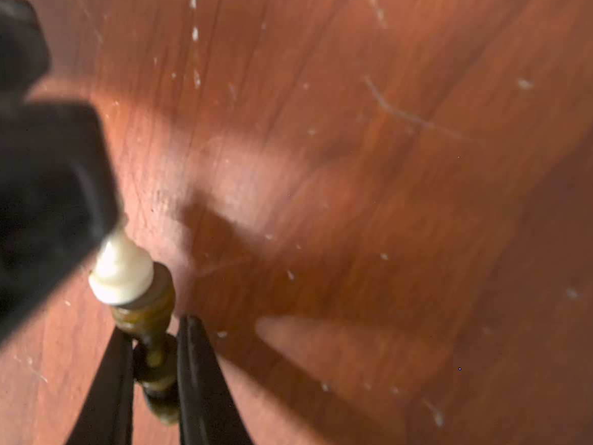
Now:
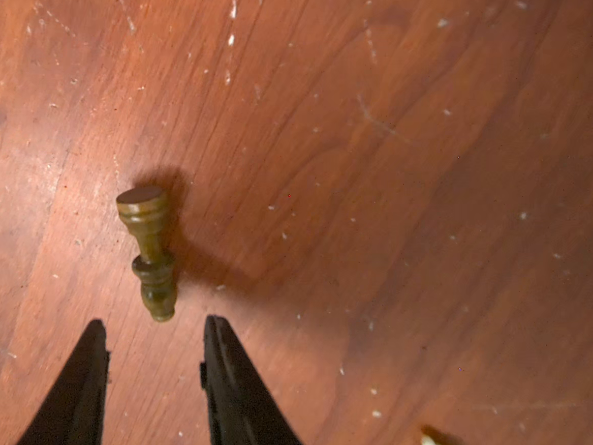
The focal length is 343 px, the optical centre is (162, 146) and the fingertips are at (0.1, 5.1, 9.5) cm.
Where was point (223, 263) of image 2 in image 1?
[221, 304]
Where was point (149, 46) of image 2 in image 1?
[116, 57]
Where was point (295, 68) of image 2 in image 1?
[275, 53]
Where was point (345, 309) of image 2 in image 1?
[392, 389]
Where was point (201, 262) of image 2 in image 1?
[195, 301]
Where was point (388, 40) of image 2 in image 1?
out of view
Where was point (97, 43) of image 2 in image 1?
[74, 63]
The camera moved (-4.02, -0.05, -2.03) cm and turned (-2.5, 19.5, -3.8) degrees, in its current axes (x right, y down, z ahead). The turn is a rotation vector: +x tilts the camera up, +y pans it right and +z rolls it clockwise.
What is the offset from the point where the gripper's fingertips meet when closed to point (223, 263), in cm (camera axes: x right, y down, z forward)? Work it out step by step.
Same point in image 1: (221, 304)
Lens distortion: small
Corrected for the turn = (221, 304) rotated by (2.5, -19.5, 3.8) degrees = (93, 286)
Parallax in x = 93 - 223 = -130 px
Pixels from centre = 93 - 162 = -69 px
Depth = (focal length * move right - pixels from centre * move ahead) / parallax = (343 * (-4.02) - (-69) * (-2.03)) / (-130) = (-1378.86 - 140.07) / (-130) = -1518.93 / (-130) = 11.7 cm
Right of the camera ≈ 2.1 cm
Down from the camera ≈ 3.7 cm
Offset = (right, down, depth) - fingertips = (2.1, 3.7, 11.7) - (0.1, 5.1, 9.5) = (2.0, -1.4, 2.2) cm
Between the fingers? no
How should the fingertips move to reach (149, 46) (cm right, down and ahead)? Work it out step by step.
Same point in image 1: (116, 57)
Lens distortion: small
Corrected for the turn = (116, 57) rotated by (2.5, -19.5, 3.8) degrees = (-8, 22)
Parallax in x = -8 - 149 = -157 px
Pixels from centre = -8 - 162 = -170 px
Depth = (focal length * move right - pixels from centre * move ahead) / parallax = (343 * (-4.02) - (-170) * (-2.03)) / (-157) = (-1378.86 - 345.1) / (-157) = -1723.96 / (-157) = 11.0 cm
Right of the camera ≈ -0.4 cm
Down from the camera ≈ -3.0 cm
Offset = (right, down, depth) - fingertips = (-0.4, -3.0, 11.0) - (0.1, 5.1, 9.5) = (-0.5, -8.1, 1.5) cm
Between the fingers? no
